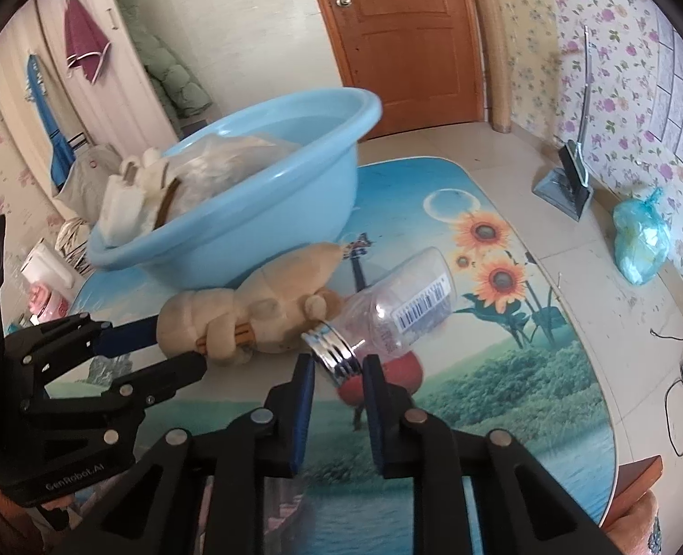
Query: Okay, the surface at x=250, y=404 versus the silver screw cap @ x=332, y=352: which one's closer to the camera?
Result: The silver screw cap @ x=332, y=352, by the look of it.
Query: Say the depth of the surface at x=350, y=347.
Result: The camera is 12.2cm from the surface at x=350, y=347.
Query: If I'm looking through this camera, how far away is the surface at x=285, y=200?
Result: Its depth is about 14.0cm.
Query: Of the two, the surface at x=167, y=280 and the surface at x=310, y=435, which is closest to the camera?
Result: The surface at x=310, y=435 is nearer the lens.
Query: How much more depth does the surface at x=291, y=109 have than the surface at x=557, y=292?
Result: Around 11.7cm, I think.
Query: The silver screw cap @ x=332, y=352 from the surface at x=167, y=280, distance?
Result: About 11.9cm.
